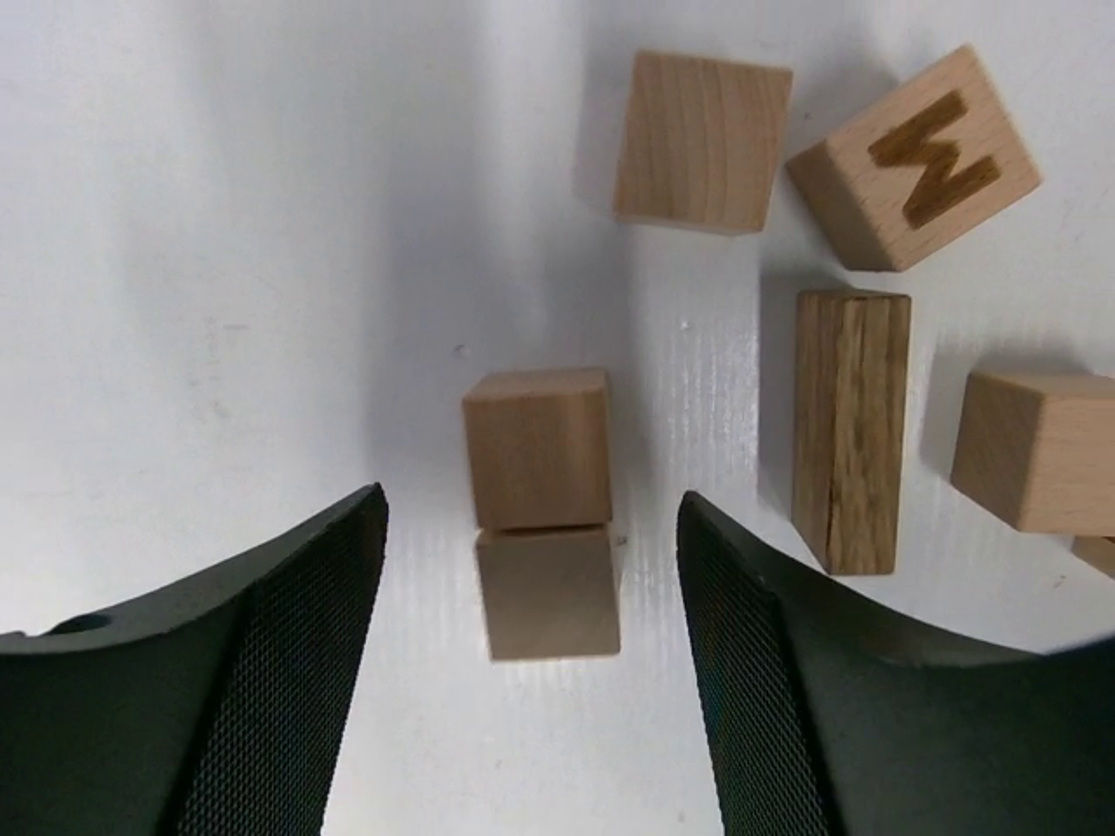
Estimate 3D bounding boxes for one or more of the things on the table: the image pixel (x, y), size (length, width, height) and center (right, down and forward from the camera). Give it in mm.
wooden cube: [939, 155]; [32, 29, 29]; [70, -50, 141] mm
wooden cube: [539, 446]; [31, 29, 33]; [-3, 5, 157] mm

